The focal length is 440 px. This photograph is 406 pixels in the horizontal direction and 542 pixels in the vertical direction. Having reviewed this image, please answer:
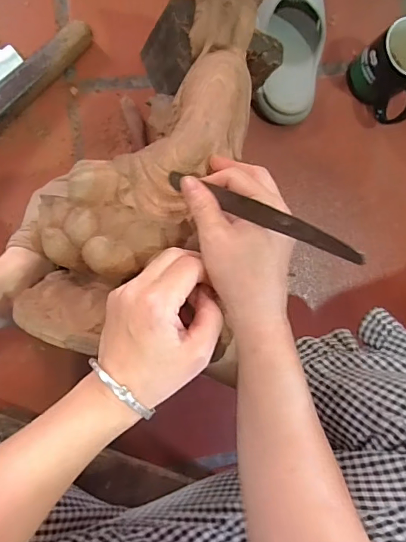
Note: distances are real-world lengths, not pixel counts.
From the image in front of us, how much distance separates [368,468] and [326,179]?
15.30 inches

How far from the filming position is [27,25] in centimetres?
54.6

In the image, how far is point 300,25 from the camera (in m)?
0.62

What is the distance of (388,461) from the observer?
368 millimetres

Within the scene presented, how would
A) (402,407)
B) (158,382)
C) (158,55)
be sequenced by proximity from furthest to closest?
(158,55) → (402,407) → (158,382)

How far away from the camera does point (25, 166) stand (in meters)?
0.55

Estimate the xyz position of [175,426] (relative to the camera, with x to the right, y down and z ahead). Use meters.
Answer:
(-0.038, 0.204, 0.598)

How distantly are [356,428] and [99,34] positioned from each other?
0.56 m

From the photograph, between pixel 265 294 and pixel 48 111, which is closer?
pixel 265 294

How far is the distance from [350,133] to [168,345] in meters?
0.48

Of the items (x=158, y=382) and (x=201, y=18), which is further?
(x=201, y=18)

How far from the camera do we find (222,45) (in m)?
0.40

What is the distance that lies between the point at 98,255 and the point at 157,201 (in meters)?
0.07

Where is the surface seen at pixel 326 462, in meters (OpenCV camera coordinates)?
(0.084, 0.131, 0.323)

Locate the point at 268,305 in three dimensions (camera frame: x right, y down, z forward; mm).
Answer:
(44, 23, 308)

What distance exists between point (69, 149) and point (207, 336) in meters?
0.36

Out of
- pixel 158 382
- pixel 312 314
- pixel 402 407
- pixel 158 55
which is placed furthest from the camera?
pixel 312 314

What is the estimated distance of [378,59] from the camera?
55.8 cm

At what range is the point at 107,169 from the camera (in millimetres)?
359

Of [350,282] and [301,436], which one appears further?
[350,282]

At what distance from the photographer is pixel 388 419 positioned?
0.38m

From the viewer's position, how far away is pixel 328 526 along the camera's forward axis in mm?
305

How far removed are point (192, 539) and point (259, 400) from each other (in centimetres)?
15.5
